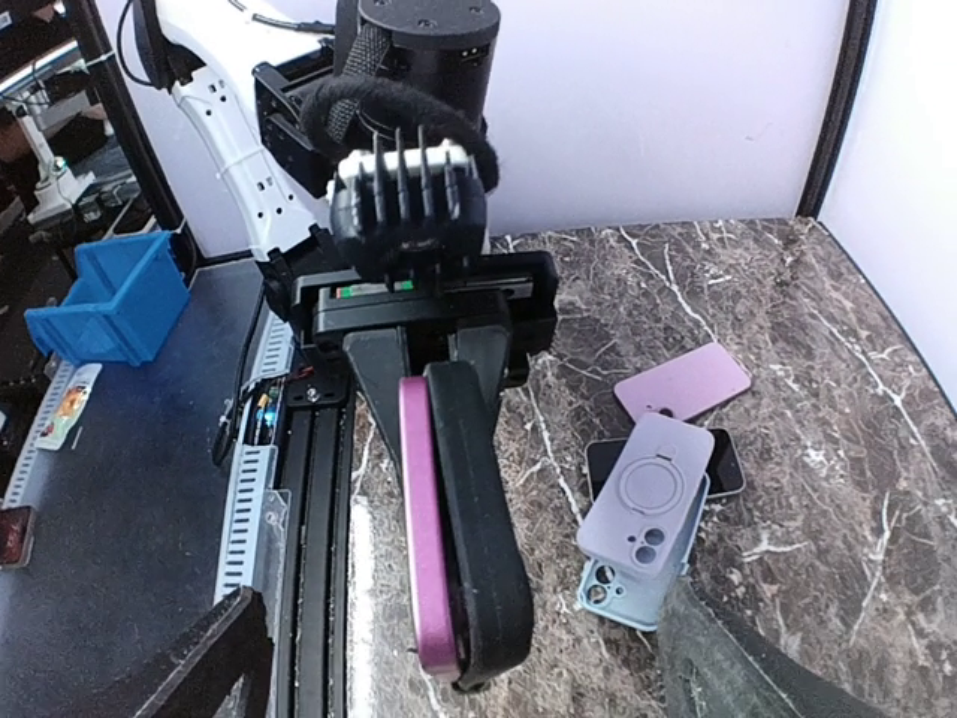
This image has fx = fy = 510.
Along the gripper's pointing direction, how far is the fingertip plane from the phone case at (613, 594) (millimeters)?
193 millimeters
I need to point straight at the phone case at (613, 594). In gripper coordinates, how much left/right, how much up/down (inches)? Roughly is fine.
5 inches to the right / 10 inches down
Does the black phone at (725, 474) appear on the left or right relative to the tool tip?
right
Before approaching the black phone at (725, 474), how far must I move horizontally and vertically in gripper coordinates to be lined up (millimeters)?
238 millimeters to the right / 189 millimeters down
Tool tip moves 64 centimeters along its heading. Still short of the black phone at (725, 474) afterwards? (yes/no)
no
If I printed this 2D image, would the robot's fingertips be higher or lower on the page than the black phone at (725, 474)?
lower
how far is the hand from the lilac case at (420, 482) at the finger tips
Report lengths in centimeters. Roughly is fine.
3 centimeters
